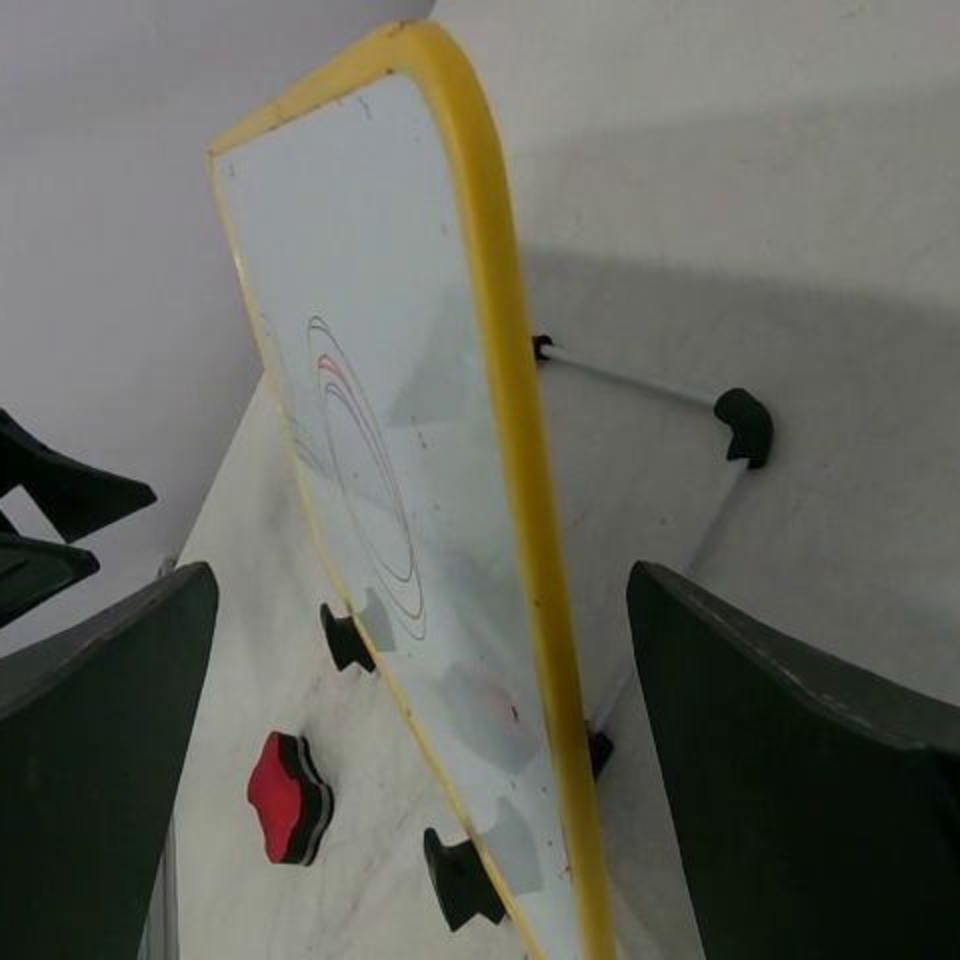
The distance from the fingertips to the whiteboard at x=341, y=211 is 7.5 cm.
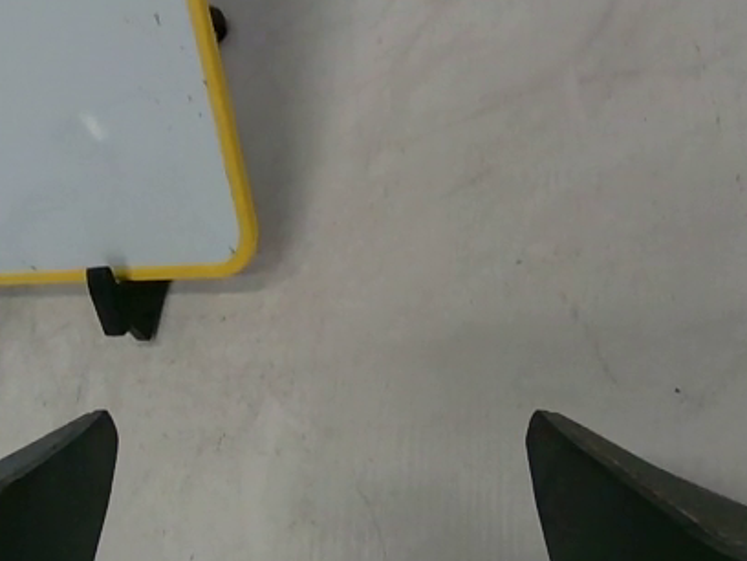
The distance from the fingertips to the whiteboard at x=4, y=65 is 25.1 cm.
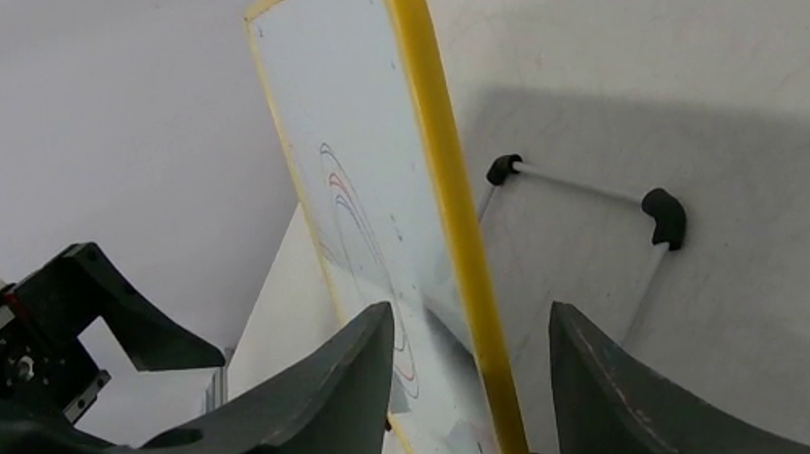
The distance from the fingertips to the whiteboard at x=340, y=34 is 7.1 cm.
